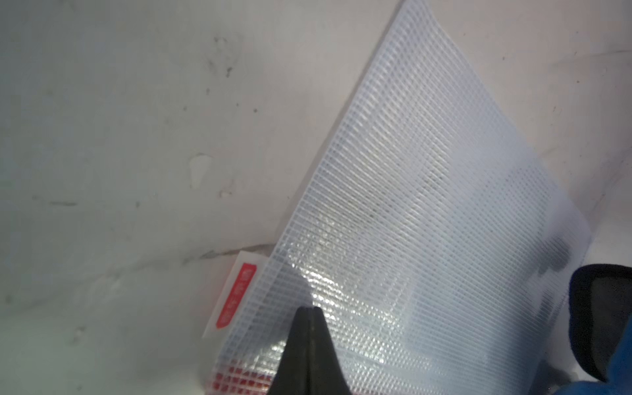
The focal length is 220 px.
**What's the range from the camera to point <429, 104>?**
103 mm

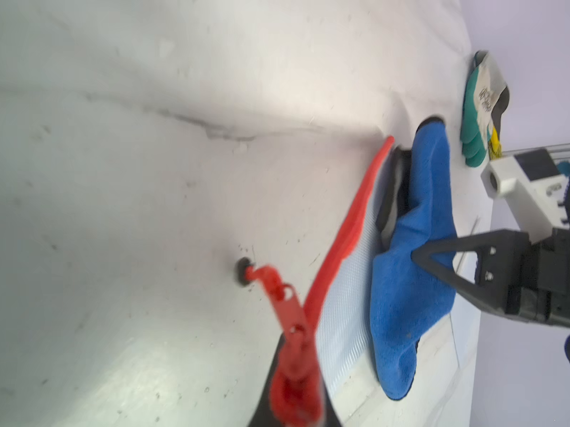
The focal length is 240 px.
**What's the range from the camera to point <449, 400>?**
411 mm

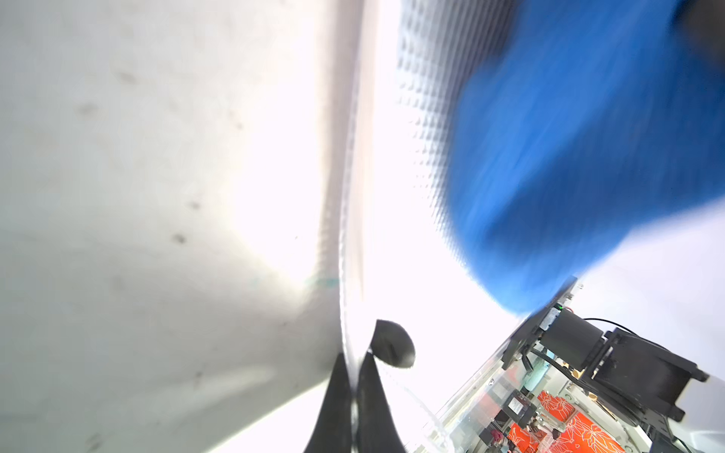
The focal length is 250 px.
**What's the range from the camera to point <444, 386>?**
200 mm

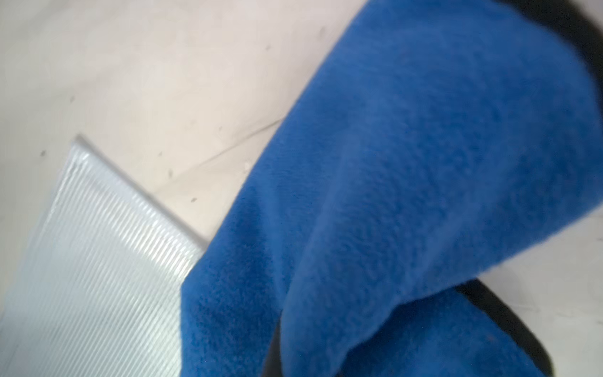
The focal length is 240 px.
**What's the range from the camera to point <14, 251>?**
147 mm

